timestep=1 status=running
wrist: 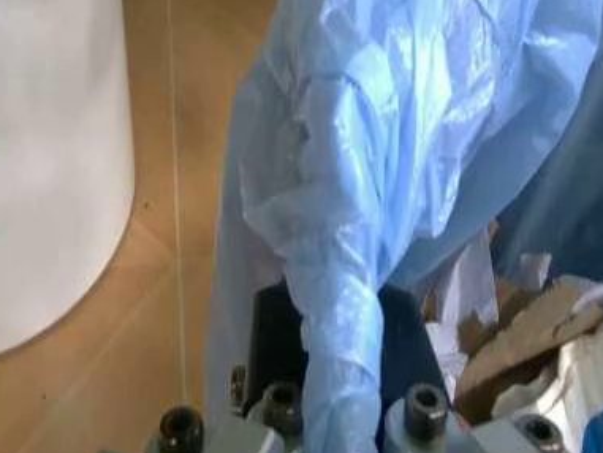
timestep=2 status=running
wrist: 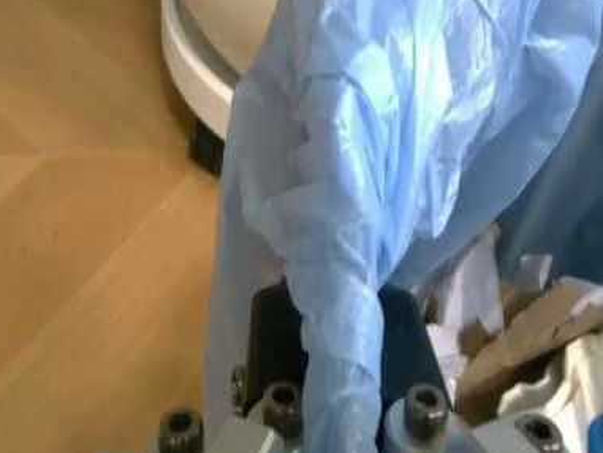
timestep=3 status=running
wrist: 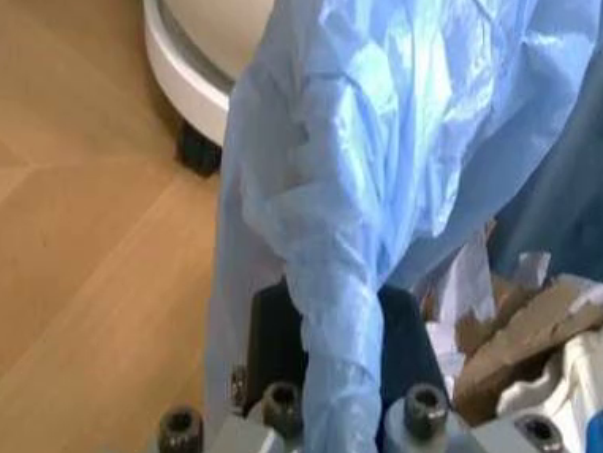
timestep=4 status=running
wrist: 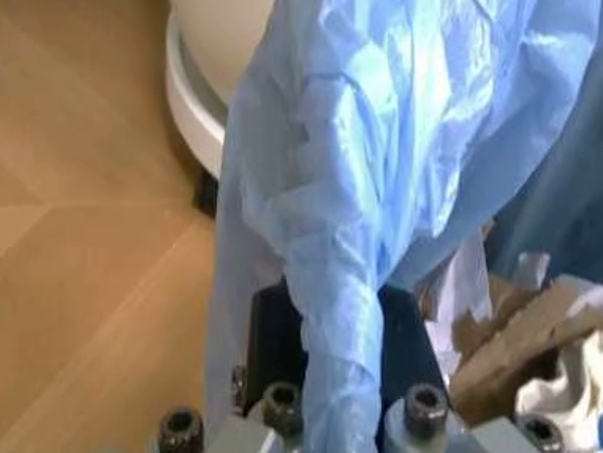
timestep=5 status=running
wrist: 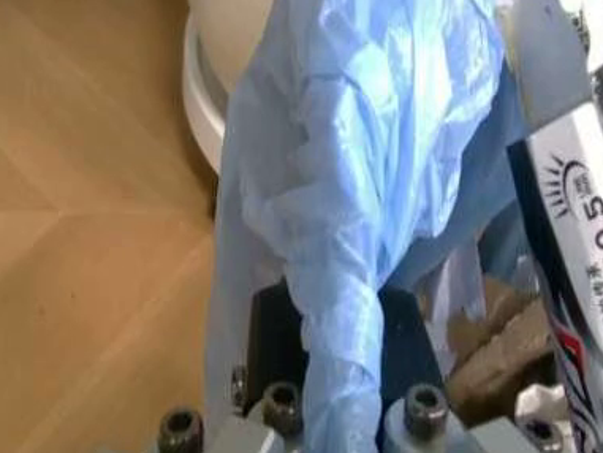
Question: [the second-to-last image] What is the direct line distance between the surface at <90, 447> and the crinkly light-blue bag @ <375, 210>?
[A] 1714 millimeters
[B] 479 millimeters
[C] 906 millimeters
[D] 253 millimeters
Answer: [B]

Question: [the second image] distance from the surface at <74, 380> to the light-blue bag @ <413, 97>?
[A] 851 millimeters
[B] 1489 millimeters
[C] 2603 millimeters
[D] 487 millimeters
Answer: [D]

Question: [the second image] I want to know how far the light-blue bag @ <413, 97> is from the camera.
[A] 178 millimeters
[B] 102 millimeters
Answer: [B]

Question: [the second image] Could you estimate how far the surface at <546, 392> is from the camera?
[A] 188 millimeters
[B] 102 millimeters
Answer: [A]

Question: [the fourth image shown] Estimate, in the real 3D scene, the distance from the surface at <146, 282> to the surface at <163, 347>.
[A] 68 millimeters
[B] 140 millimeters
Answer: [A]

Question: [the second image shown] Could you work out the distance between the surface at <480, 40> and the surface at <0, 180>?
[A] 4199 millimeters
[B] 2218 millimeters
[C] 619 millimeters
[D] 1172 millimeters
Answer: [C]

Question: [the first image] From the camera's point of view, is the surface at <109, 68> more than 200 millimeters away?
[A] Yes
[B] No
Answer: [A]

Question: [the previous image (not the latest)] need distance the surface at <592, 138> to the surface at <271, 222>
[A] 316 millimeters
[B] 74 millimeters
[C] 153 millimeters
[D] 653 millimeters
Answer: [C]

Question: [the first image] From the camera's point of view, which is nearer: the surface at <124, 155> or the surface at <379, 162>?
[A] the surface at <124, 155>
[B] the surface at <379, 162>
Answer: [B]

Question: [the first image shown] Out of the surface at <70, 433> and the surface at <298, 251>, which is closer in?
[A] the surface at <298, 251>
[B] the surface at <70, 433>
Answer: [A]

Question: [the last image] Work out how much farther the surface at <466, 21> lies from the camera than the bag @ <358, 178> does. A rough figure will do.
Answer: 22 millimeters.

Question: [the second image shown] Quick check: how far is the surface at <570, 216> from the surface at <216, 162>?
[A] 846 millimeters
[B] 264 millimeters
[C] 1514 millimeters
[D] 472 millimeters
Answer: [D]

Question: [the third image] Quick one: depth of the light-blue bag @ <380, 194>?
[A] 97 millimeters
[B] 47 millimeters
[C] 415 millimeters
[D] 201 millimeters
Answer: [A]

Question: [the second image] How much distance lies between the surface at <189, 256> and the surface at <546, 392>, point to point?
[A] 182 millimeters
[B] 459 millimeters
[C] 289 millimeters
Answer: [B]

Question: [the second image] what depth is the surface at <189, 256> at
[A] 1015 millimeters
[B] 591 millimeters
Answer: [B]

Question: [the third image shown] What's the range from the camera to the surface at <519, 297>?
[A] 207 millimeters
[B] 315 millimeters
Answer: [A]

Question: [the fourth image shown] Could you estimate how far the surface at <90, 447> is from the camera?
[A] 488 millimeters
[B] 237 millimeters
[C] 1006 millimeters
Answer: [A]

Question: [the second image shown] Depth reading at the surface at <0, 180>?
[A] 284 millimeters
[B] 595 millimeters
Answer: [B]

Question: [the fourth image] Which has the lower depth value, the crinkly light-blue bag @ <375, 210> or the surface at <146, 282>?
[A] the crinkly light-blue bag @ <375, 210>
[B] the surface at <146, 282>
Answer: [A]

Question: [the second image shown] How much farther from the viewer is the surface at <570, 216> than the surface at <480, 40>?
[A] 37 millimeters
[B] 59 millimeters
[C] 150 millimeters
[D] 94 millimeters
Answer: [D]

